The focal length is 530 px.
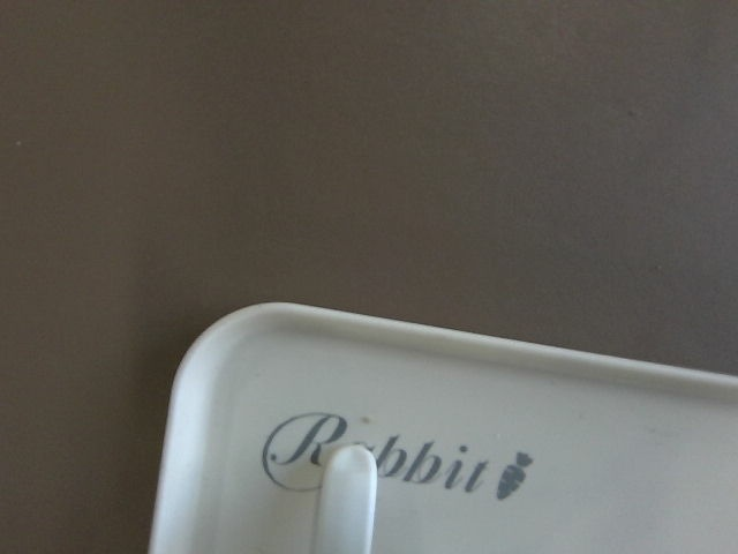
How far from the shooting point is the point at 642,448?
6.78 inches

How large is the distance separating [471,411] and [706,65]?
0.14 metres

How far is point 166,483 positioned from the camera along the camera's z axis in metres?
0.17

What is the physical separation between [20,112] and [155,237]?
0.214ft

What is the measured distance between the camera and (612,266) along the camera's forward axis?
0.17 metres

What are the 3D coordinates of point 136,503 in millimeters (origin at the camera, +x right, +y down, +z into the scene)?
(-81, 79, 185)

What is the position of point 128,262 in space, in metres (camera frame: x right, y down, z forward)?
(-0.084, -0.004, 0.184)

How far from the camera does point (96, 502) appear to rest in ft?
0.61

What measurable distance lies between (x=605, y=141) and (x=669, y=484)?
0.370 feet

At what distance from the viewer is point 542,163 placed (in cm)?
17.5

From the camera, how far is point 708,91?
0.17 meters

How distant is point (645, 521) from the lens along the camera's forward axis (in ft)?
0.57

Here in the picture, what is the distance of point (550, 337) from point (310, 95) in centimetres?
11.4

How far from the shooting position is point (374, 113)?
0.18 m

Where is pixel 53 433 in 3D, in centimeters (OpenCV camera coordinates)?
(-11.1, 5.5, 18.7)

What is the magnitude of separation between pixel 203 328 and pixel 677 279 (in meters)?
0.16

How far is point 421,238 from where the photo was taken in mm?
178

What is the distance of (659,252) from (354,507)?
0.428ft
